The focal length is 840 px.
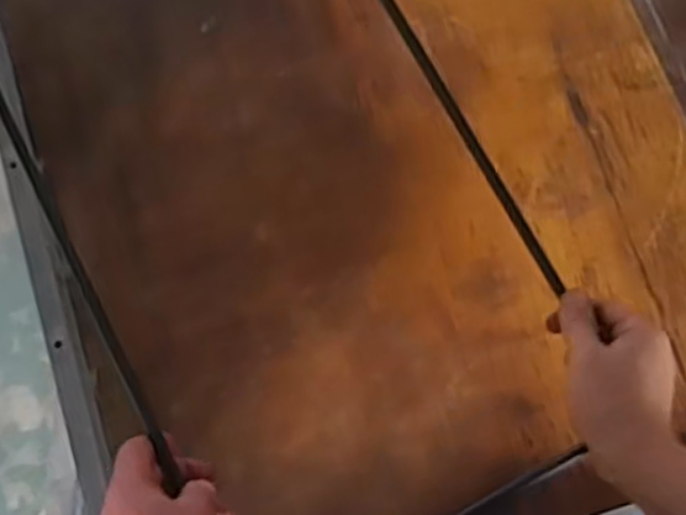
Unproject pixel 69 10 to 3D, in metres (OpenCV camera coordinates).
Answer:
(-0.286, -0.257, 0.921)

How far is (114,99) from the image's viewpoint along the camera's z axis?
34.72 inches

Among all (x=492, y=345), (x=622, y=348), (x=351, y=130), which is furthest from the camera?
(x=351, y=130)

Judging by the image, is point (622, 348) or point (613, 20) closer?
point (622, 348)

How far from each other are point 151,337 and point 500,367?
32.3 cm

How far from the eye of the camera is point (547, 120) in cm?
83.4

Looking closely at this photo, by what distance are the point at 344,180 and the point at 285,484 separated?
0.29 meters

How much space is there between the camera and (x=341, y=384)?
0.77m

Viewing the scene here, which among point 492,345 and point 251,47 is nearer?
point 492,345

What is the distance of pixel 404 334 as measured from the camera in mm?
775

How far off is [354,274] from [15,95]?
39.6 cm

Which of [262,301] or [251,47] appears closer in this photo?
[262,301]

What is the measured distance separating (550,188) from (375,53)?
0.22m

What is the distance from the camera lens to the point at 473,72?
0.85 meters

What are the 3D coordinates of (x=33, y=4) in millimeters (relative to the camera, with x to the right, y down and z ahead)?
(-323, -263, 922)

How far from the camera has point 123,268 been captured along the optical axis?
806 millimetres

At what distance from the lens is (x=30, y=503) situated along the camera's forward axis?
4.866ft

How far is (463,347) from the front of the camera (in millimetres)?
764

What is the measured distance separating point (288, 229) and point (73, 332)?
0.22 metres

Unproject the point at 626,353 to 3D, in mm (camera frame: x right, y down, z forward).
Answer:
(197, 68, 575)

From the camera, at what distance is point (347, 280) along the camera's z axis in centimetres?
79.8

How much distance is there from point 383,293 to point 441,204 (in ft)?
0.34

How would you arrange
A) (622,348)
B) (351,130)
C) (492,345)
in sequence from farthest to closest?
(351,130)
(492,345)
(622,348)
